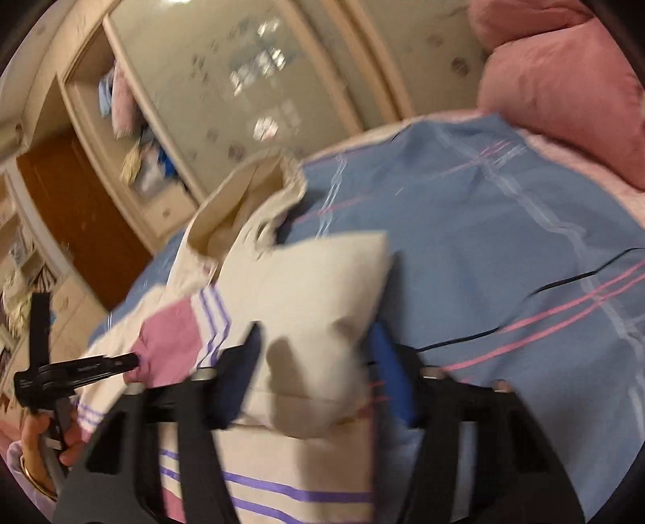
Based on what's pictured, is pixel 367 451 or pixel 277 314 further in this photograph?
pixel 277 314

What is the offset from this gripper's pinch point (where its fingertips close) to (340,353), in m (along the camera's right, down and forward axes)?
(0.012, 0.017, 0.012)

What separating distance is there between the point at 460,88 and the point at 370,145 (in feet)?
1.71

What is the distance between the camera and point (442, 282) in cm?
21.4

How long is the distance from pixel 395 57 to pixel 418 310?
901mm

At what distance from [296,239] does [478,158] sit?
34.6cm

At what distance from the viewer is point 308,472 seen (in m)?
0.11

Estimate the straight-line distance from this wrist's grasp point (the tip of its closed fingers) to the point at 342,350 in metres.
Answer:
0.02

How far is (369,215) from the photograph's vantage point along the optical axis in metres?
0.36

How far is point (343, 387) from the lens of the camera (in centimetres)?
12.8

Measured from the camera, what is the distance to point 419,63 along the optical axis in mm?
623

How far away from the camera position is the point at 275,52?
0.65 m

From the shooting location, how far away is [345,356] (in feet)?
0.46

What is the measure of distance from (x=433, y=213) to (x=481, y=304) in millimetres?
161

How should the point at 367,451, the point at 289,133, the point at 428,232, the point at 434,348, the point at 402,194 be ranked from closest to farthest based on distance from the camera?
the point at 367,451, the point at 434,348, the point at 428,232, the point at 402,194, the point at 289,133

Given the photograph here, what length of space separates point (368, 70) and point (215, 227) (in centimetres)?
77.7

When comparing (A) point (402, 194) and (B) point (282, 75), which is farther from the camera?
(B) point (282, 75)

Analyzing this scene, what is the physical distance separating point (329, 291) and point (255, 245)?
9.06 inches

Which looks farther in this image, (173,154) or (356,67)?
(173,154)

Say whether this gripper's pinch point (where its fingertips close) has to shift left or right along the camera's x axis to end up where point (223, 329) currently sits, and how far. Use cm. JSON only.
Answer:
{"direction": "left", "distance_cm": 9.9}

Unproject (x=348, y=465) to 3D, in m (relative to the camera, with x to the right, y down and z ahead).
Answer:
(0.018, 0.124, 0.114)

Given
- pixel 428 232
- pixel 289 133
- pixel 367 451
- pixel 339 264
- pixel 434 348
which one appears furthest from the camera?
pixel 289 133

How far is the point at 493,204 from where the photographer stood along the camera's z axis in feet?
0.81

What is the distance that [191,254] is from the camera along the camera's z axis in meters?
0.38

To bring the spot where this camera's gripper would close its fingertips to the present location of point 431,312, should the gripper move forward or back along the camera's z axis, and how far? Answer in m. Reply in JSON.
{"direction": "forward", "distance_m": 0.067}

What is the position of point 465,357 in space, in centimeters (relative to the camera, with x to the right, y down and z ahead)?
(10.4, 6.6, 14.6)

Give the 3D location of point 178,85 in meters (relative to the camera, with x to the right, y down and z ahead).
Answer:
(-0.589, -0.751, 0.717)
